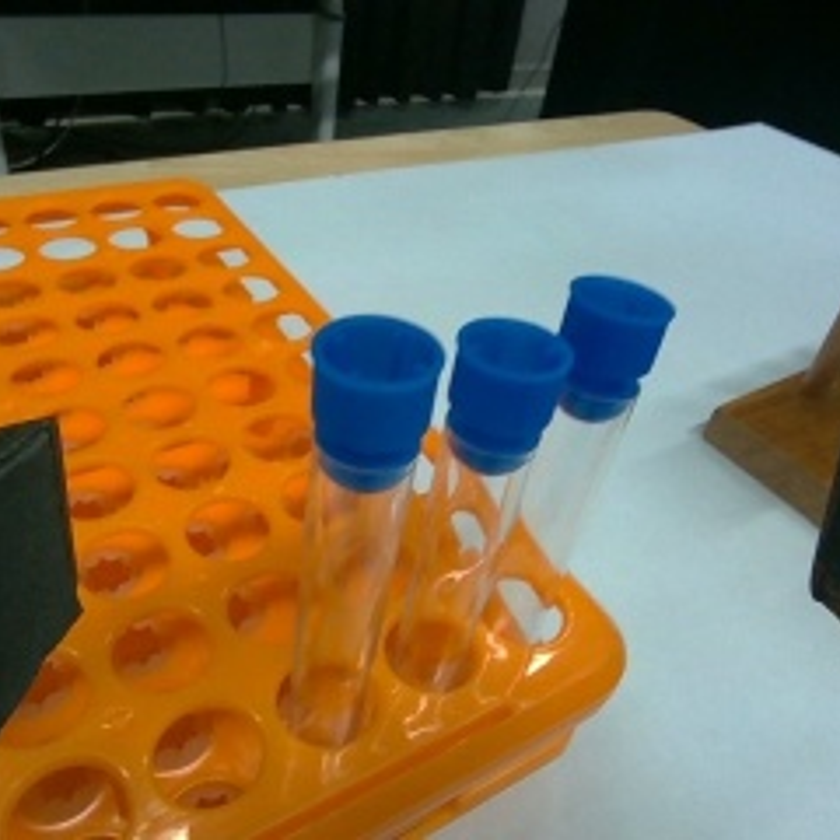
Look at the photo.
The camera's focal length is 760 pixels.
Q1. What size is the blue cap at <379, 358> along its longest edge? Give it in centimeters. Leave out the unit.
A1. 2.2

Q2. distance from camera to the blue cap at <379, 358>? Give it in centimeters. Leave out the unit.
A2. 9.7

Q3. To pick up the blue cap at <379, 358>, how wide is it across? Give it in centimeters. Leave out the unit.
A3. 1.4

